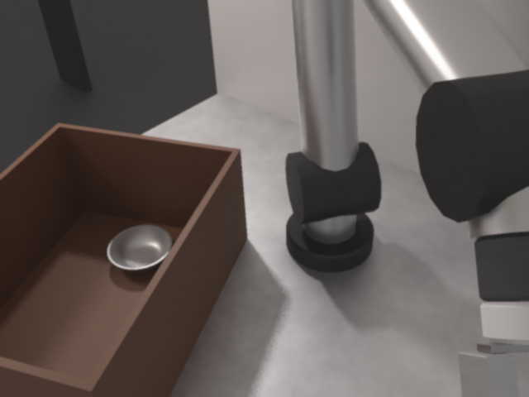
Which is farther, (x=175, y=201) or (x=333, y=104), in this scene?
(x=175, y=201)

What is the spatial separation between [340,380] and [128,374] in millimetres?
267

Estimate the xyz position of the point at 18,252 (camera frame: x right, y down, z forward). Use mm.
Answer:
(-357, 79, 824)

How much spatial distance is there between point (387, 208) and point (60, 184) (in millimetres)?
531

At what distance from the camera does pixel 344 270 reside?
2.733ft

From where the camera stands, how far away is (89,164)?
899mm

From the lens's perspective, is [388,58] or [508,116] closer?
[508,116]

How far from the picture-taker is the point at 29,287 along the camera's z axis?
2.744 feet

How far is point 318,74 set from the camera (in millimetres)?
716

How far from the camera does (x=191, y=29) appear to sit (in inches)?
130.27

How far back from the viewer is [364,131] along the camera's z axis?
1060mm

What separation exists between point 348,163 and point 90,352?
42.3 cm

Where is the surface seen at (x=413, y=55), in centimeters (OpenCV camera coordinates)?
(12.0, -11.6, 45.7)

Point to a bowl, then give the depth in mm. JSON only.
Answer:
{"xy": [140, 248], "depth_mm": 887}

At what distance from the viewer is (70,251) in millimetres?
893

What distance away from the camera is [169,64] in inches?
115.90

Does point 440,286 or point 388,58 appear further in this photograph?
point 388,58

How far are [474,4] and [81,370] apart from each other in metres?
0.608
